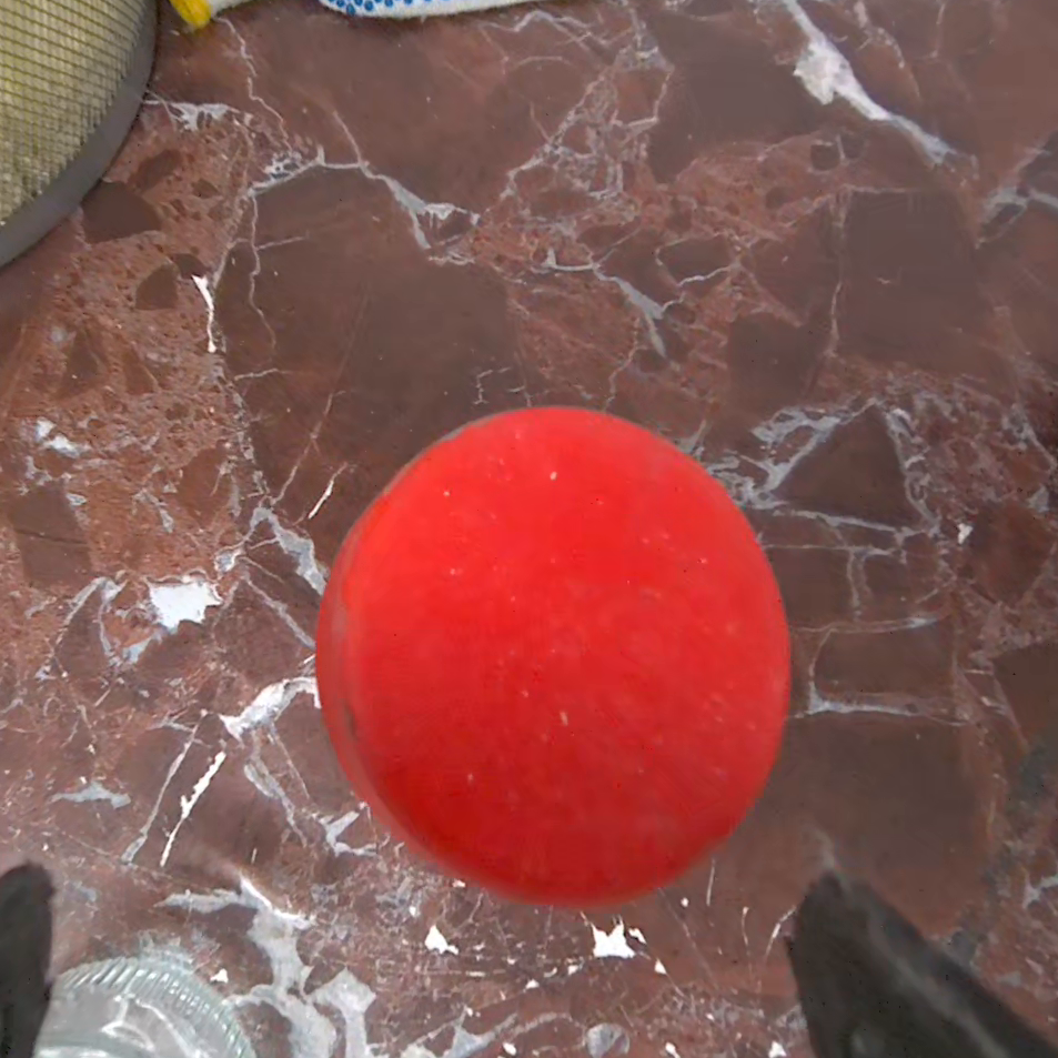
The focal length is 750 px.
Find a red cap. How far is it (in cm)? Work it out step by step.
Position in the image: (557, 650)
Edges: (368, 507), (747, 811)
Span in pixels = √((747 - 368)² + (811 - 507)²) = 486 px
Physical span ≈ 6.4 cm
Depth = focal length · physical span / span in pixels = 750 · 6.4 / 486 = 9.9 cm
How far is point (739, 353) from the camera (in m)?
0.257
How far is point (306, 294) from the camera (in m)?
0.257
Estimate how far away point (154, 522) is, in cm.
23.8
